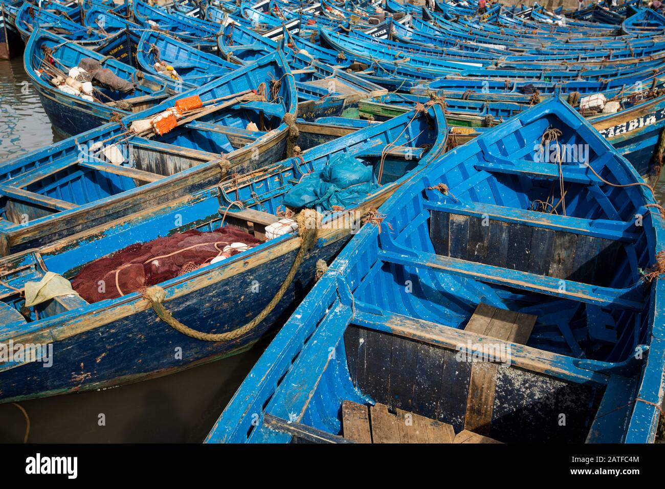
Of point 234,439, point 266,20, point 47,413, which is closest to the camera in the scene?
point 234,439

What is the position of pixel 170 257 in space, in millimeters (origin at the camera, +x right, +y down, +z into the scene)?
(-1899, 153, 6035)

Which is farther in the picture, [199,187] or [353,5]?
[353,5]

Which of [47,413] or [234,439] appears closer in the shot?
[234,439]

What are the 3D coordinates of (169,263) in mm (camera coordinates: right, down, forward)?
(-1893, 216, 5961)

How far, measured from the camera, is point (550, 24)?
93.8 ft

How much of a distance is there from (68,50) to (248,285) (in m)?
11.4

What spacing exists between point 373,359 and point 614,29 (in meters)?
26.9

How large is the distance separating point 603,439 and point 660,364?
2.14 ft

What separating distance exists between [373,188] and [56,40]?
34.1ft

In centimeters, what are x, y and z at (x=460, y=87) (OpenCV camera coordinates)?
(335, -411, 1345)

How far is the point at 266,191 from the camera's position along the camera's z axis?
25.5 feet

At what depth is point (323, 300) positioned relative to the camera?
4230mm

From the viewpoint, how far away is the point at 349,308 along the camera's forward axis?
14.5 ft

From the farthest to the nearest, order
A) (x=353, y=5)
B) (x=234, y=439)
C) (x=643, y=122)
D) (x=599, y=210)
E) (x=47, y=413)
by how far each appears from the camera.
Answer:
(x=353, y=5) → (x=643, y=122) → (x=599, y=210) → (x=47, y=413) → (x=234, y=439)

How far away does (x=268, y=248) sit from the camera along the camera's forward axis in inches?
225

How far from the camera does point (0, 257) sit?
611 cm

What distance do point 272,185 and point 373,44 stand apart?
12.1m

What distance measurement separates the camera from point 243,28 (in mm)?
16438

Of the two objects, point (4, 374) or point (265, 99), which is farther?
point (265, 99)

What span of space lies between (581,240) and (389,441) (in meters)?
3.39

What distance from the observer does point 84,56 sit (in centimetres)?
1365

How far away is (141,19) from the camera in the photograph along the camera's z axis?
2014cm
